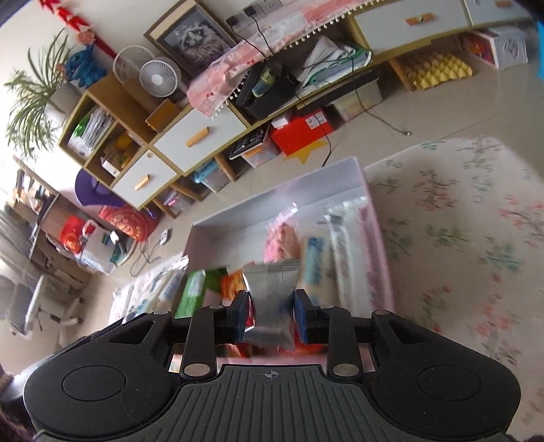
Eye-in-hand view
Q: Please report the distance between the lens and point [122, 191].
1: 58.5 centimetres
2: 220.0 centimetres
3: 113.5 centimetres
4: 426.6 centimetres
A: 3
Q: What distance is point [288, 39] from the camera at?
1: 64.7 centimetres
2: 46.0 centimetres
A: 1
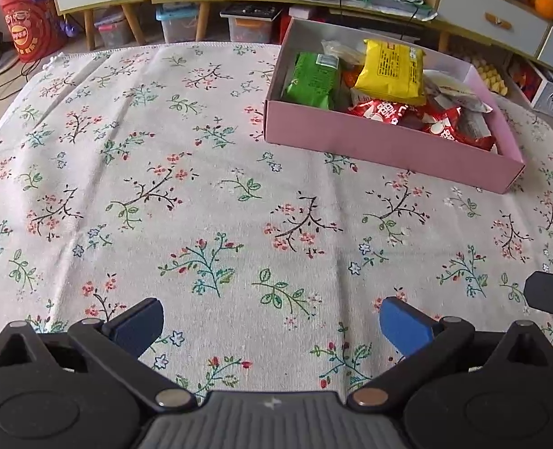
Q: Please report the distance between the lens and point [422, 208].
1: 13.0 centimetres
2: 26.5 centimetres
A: 2
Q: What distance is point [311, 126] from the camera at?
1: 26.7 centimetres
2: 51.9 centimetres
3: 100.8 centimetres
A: 1
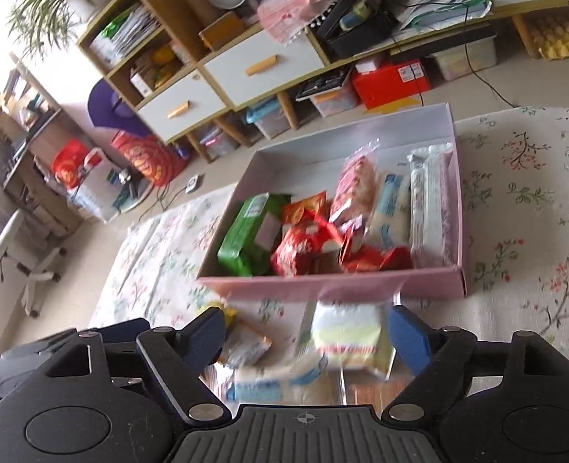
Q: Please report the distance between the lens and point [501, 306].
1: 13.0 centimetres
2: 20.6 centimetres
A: 2
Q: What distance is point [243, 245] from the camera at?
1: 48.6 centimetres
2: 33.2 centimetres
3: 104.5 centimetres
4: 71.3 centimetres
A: 2
